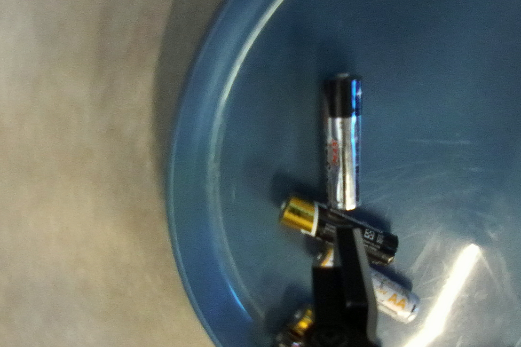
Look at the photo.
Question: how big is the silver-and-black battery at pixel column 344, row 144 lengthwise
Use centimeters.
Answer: 5.1 cm

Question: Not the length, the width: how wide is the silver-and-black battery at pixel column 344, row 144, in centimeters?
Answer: 1.3 cm

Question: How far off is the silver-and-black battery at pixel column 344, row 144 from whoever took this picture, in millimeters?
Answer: 187 mm

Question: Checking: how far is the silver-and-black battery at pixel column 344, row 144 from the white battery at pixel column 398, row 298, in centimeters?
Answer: 7.2 cm

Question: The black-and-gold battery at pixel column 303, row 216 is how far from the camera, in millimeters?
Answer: 192 mm

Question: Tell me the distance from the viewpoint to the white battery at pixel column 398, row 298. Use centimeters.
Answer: 21.2 cm

